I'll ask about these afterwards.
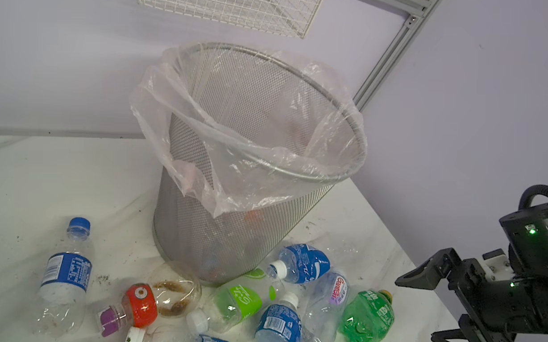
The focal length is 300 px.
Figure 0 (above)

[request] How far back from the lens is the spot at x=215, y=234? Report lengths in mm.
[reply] 393 mm
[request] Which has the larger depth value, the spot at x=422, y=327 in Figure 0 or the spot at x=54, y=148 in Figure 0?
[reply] the spot at x=422, y=327 in Figure 0
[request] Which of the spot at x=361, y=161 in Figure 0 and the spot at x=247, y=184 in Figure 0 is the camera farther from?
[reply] the spot at x=361, y=161 in Figure 0
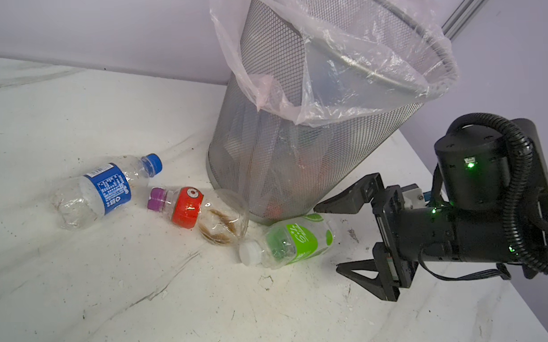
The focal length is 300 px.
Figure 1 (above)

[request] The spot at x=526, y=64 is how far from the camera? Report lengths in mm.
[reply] 768 mm
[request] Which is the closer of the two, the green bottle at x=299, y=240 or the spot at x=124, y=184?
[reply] the spot at x=124, y=184
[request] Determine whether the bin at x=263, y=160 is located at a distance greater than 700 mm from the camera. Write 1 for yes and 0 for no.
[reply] 0
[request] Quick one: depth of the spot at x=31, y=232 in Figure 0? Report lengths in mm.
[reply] 400 mm
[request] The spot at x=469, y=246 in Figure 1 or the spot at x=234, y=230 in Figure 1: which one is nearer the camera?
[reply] the spot at x=469, y=246 in Figure 1
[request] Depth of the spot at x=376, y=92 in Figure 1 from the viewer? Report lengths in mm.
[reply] 302 mm
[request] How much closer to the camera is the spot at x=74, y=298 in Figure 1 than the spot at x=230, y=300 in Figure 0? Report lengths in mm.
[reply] 118 mm
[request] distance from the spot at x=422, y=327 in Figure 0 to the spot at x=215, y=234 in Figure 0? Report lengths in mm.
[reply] 506 mm
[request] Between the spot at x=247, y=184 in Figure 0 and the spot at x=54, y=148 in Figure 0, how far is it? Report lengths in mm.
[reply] 461 mm
